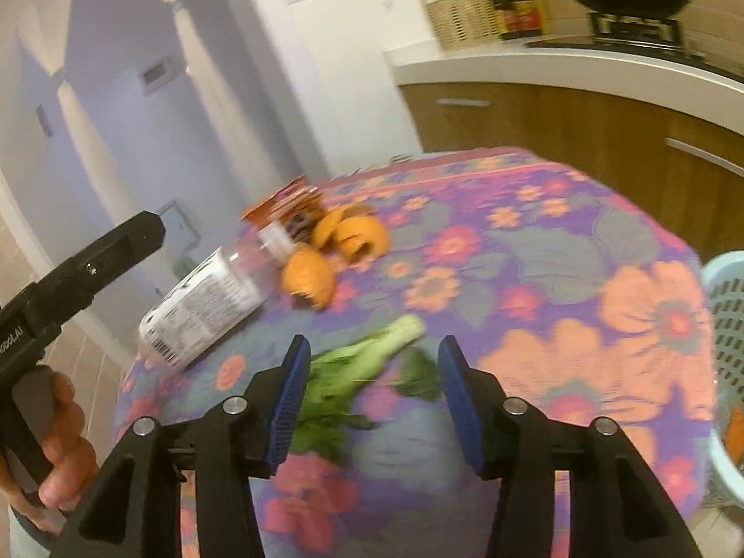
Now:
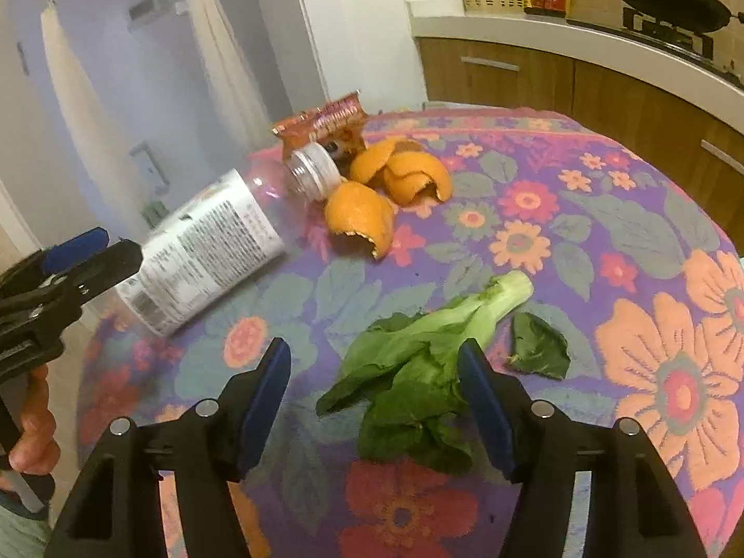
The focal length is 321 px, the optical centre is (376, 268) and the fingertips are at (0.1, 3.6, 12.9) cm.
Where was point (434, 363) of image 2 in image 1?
[324, 383]
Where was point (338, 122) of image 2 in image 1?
[293, 202]
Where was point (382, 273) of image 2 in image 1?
[323, 320]
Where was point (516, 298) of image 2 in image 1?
[405, 336]
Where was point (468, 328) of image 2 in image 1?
[356, 360]
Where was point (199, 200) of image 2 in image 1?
[194, 272]
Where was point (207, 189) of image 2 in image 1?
[200, 264]
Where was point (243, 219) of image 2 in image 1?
[224, 285]
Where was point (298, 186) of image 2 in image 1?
[265, 257]
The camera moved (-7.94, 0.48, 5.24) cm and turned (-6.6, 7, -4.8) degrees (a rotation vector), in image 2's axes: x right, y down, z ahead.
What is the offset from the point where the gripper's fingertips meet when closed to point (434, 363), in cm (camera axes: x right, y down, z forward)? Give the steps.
Same point in image 1: (324, 383)
Lens distortion: small
Without the rotation = (324, 383) rotated by (6.6, -7, 4.8) degrees = (277, 339)
Shift in x = 277 − 434 = -157 px
Pixels from centre = 277 − 376 = -99 px
Depth = (focal length × move right − pixels from centre × move ahead) / shift = (321 × (-7.94) − (-99) × 5.24) / (-157) = (-2548.74 − (-518.76)) / (-157) = -2029.98 / (-157) = 12.9 cm
Right of the camera ≈ 2.4 cm
Down from the camera ≈ 4.0 cm
Offset = (right, down, depth) − fingertips = (2.4, 4.0, 12.9) − (0.1, 3.6, 12.9) = (2.3, 0.4, 0.0) cm
Is that point where the fingertips would close? maybe
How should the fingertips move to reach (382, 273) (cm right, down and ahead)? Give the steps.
Same point in image 1: (323, 320)
Lens distortion: small
Without the rotation = (323, 320) rotated by (6.6, -7, 4.8) degrees = (280, 277)
Shift in x = 280 − 382 = -102 px
Pixels from centre = 280 − 376 = -96 px
Depth = (focal length × move right − pixels from centre × move ahead) / shift = (321 × (-7.94) − (-96) × 5.24) / (-102) = (-2548.74 − (-503.04)) / (-102) = -2045.7 / (-102) = 20.1 cm
Right of the camera = (x − centre x) × depth / focal length = (382 − 376) × 20.1 / 321 = 0.4 cm
Down from the camera = (y − centre y) × depth / focal length = (273 − 268) × 20.1 / 321 = 0.3 cm
Offset = (right, down, depth) − fingertips = (0.4, 0.3, 20.1) − (0.1, 3.6, 12.9) = (0.3, -3.3, 7.2) cm
Is that point where the fingertips would close? no
